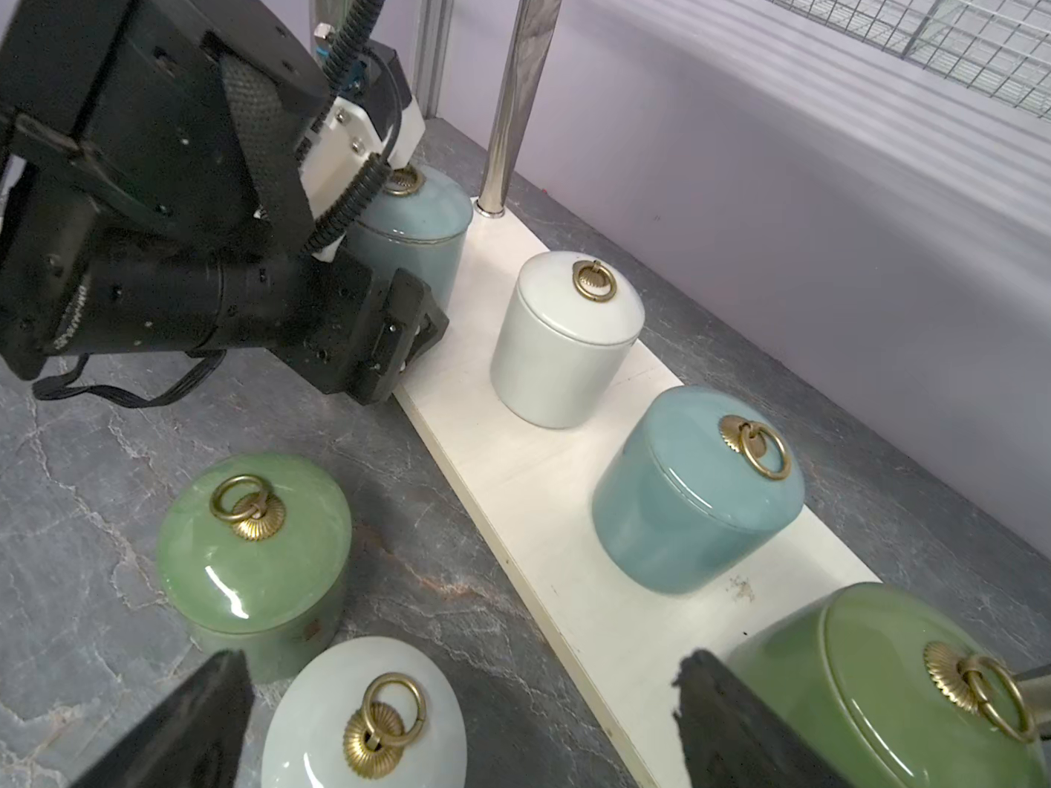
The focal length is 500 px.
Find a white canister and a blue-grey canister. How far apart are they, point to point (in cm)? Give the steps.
White canister: at (574, 321), depth: about 26.5 cm
Blue-grey canister: at (698, 494), depth: about 21.1 cm
Difference in the image plane: about 8.6 cm
Depth difference = 26.5 - 21.1 = 5.4 cm
Total distance = sqrt(difference in the image plane^2 + depth difference^2) = sqrt(8.6^2 + 5.4^2) = 10.2 cm
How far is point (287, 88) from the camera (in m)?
0.14
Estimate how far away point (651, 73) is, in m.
0.53
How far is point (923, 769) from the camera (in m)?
0.16
